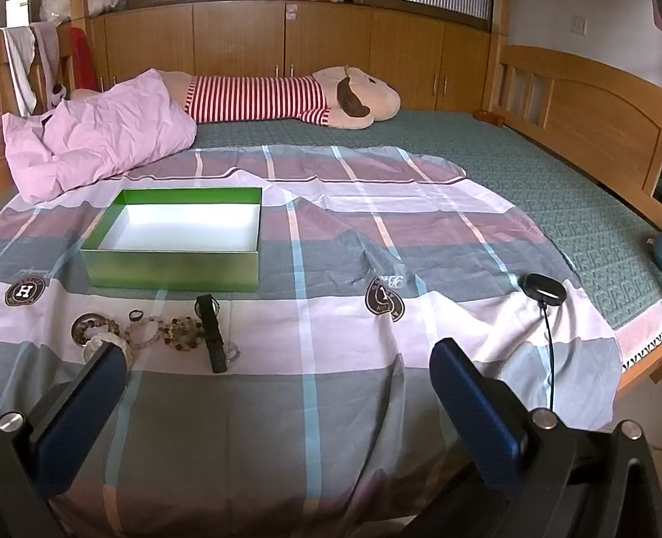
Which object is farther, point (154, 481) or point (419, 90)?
point (419, 90)

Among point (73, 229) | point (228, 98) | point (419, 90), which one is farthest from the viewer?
point (419, 90)

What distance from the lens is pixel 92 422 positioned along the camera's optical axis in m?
0.078

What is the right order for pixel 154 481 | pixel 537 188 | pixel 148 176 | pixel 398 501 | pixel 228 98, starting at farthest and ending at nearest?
pixel 228 98
pixel 537 188
pixel 148 176
pixel 398 501
pixel 154 481

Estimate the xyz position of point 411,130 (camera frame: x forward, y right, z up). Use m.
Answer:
(1.288, 0.316, 0.514)

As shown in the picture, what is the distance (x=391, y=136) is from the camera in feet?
3.962

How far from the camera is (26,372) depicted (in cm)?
33.0

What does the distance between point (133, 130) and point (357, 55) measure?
105.3 centimetres

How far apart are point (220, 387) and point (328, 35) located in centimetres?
146.1

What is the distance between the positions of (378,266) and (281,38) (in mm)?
1202

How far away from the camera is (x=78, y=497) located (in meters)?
0.253

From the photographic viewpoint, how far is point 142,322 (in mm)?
451

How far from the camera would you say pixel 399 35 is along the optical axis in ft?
4.531

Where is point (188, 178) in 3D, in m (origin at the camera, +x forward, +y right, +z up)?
(0.813, -0.342, 0.218)

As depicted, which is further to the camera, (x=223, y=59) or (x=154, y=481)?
(x=223, y=59)

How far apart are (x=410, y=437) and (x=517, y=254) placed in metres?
0.468

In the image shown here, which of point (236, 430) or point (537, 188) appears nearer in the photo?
point (236, 430)

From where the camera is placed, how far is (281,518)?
0.310 m

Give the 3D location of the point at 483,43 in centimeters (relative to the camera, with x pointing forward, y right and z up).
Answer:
(147.6, 82.4, 110.9)

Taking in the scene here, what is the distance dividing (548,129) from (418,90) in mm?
649

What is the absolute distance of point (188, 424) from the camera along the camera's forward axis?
1.141 ft

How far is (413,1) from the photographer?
1.329m

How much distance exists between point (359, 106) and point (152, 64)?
0.875 meters
